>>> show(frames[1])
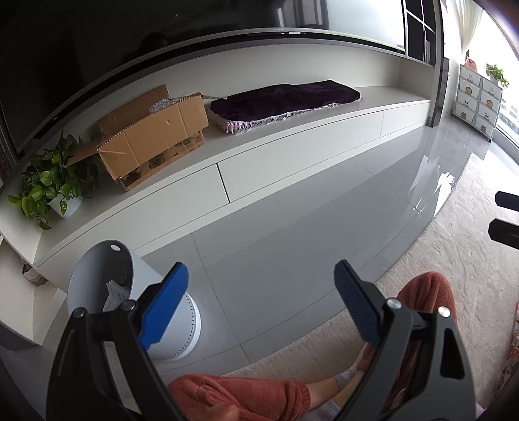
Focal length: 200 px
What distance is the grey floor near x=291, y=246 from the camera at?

59.7cm

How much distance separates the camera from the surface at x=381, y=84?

111.2cm

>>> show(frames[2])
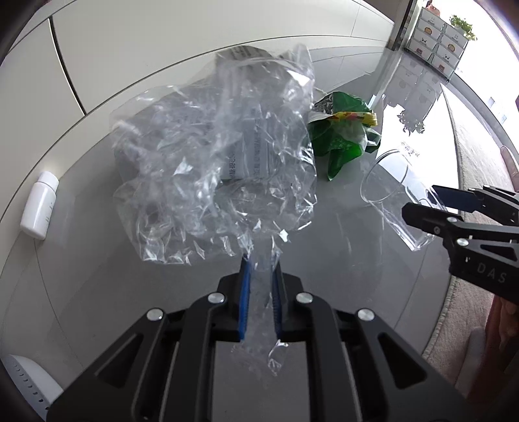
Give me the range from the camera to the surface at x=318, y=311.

6.7cm

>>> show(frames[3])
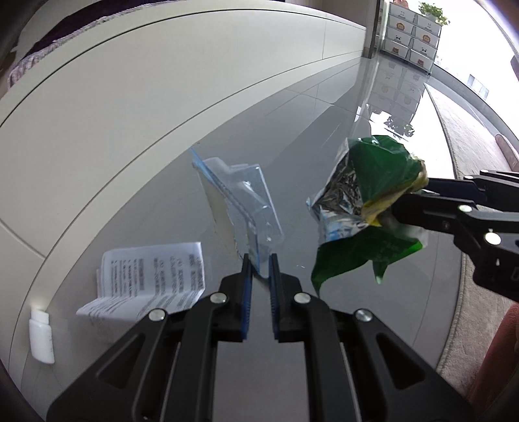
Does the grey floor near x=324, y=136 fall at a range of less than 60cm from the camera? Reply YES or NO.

YES

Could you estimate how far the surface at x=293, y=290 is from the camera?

8.6cm

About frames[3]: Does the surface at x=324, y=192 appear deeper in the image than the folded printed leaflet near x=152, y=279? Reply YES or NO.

NO

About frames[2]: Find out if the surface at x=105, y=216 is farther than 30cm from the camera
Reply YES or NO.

NO

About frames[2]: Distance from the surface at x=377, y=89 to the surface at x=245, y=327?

51.7cm

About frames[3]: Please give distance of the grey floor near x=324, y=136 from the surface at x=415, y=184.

25.4cm

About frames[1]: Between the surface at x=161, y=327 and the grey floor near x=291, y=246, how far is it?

54.4cm

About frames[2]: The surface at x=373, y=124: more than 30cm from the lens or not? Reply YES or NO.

NO

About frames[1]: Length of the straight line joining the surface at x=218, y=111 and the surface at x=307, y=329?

75.2cm

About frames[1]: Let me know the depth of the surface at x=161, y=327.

7.4cm

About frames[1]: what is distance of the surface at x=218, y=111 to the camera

65.9cm

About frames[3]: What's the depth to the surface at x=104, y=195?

20.1cm

